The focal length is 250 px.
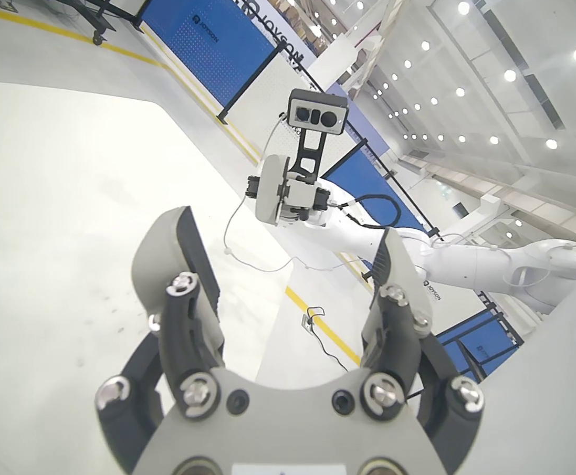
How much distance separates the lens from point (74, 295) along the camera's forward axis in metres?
0.274

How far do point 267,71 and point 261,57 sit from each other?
0.475 ft

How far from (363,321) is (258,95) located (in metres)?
2.859

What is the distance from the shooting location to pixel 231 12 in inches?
100.17

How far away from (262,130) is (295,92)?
9.840 ft

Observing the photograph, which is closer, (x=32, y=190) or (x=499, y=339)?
(x=32, y=190)

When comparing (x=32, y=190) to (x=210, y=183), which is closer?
(x=32, y=190)

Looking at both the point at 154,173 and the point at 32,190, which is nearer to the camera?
the point at 32,190

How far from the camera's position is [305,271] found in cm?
246.6

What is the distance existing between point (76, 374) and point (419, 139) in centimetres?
786.1

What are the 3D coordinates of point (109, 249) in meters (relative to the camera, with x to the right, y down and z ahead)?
(-0.240, 0.016, 0.337)

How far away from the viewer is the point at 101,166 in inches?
15.70

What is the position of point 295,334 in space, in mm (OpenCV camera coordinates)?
(52, 674, 1764)

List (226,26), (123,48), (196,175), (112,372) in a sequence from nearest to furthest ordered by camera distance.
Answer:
1. (112,372)
2. (196,175)
3. (123,48)
4. (226,26)

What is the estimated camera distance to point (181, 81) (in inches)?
118.35

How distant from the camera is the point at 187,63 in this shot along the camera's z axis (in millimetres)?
2868

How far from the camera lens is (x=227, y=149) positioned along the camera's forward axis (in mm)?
2858

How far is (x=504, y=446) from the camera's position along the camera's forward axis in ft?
0.930

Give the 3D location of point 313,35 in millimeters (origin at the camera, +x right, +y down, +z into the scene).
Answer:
(613, -4967, 5855)

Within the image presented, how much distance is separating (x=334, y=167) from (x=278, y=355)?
2.269 m

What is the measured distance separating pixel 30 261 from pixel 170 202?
0.250 meters

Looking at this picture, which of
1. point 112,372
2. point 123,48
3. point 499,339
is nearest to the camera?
point 112,372

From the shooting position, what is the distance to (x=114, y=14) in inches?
100.42
